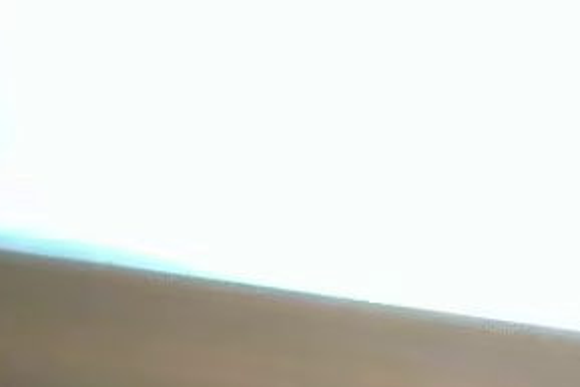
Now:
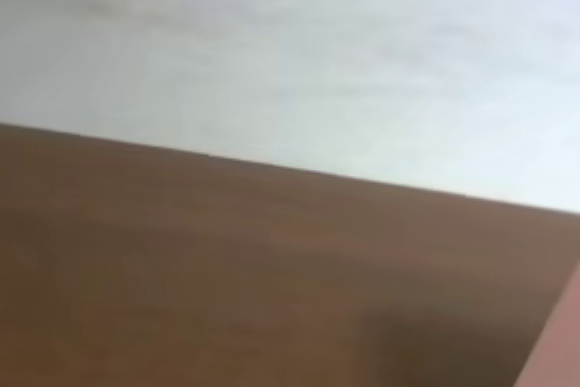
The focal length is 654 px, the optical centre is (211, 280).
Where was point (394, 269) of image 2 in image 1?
out of view
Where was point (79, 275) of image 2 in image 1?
out of view
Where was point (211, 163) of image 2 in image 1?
[161, 274]
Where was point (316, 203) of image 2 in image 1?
[251, 326]
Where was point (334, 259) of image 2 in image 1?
out of view
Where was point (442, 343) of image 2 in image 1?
out of view
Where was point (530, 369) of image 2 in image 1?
out of view
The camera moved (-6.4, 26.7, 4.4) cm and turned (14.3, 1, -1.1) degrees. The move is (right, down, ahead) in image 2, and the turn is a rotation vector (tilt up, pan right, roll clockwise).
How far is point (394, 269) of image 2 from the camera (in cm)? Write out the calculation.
Match in image 1: out of view, so can't triangulate
Estimated depth: about 48.8 cm
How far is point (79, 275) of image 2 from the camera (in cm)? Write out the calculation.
Match in image 1: out of view, so can't triangulate
Estimated depth: about 42.9 cm
